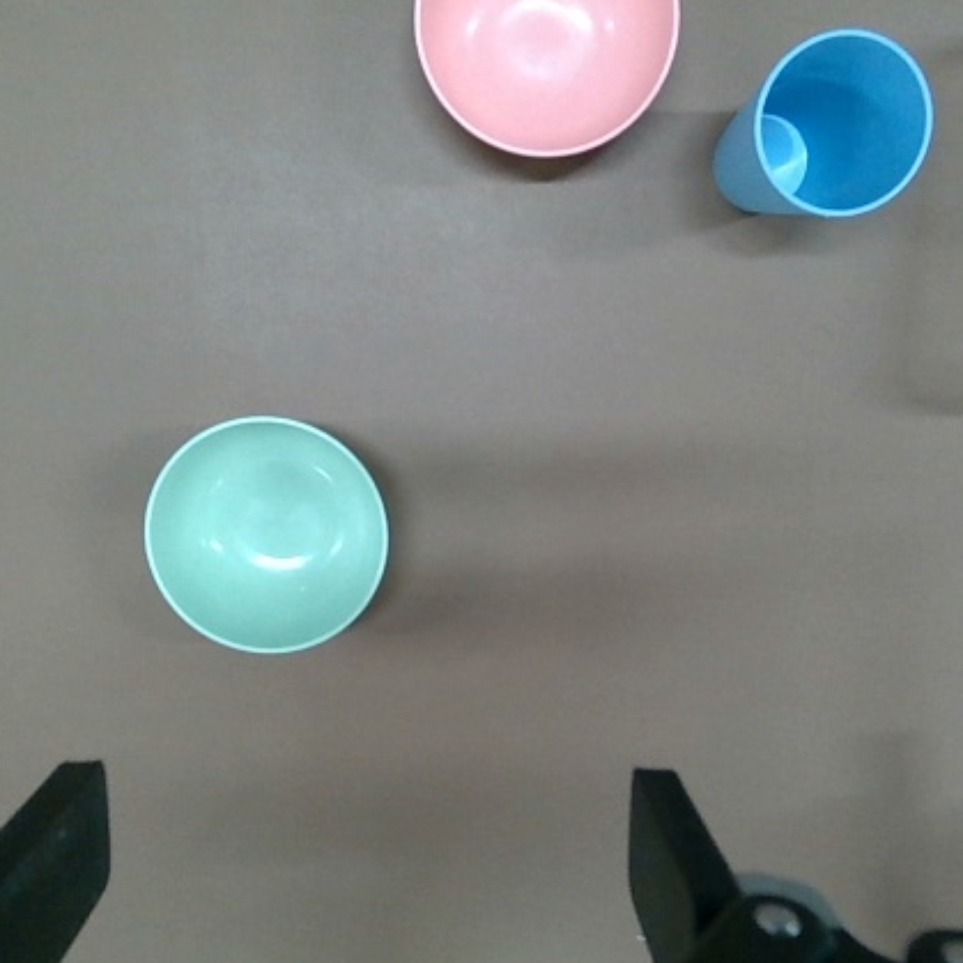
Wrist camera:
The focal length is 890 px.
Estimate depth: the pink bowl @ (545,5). Roughly 48.6 centimetres.
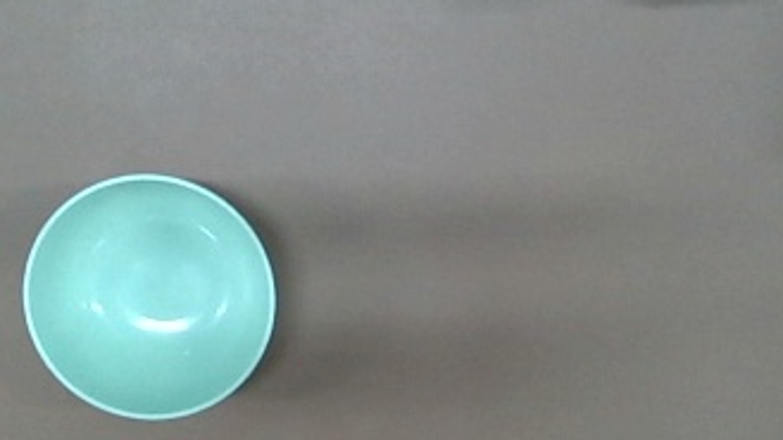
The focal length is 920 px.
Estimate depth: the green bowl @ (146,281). Roughly 53.9 centimetres.
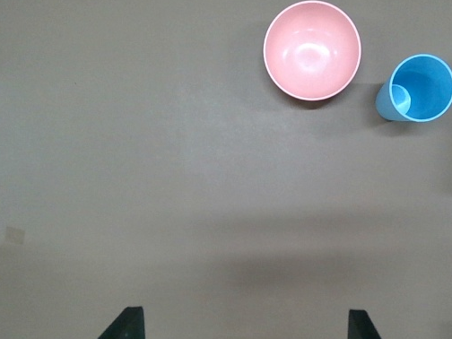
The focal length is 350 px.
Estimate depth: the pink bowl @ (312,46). Roughly 51.6 centimetres.
